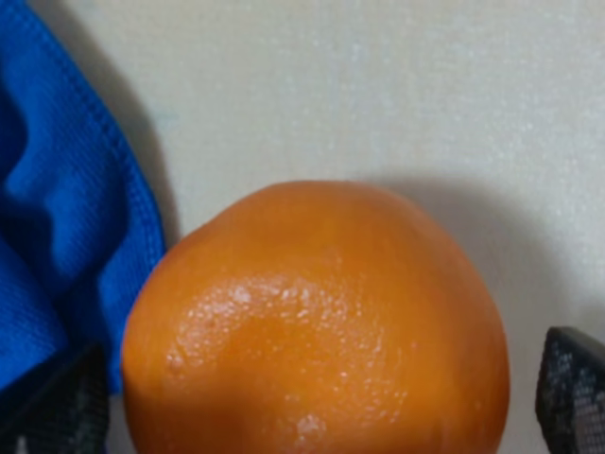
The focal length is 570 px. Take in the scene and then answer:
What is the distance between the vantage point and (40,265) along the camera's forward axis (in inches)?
5.41

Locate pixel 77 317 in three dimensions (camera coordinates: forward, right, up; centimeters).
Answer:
(14.3, -5.6, -2.2)

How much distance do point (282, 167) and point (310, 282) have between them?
0.07 m

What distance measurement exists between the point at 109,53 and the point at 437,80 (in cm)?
8.4

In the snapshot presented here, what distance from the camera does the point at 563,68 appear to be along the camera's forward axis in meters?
0.14

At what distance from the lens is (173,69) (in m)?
0.15

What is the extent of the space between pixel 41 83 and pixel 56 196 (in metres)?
0.03

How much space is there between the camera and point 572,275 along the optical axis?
149 mm

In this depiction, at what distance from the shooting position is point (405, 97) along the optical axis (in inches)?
5.78

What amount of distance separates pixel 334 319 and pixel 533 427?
9.8 centimetres

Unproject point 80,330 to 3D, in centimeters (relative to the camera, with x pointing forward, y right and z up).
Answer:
(14.3, -5.5, -2.5)

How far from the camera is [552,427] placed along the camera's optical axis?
0.11 meters

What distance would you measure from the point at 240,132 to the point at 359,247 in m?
0.08

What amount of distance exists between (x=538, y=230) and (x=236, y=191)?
0.08 metres

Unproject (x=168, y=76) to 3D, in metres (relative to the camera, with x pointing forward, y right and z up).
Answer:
(0.149, -0.035, 0.039)

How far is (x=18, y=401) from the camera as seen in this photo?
0.08 m

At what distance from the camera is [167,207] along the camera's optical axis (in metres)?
0.15

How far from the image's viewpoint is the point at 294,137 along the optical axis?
0.15 m
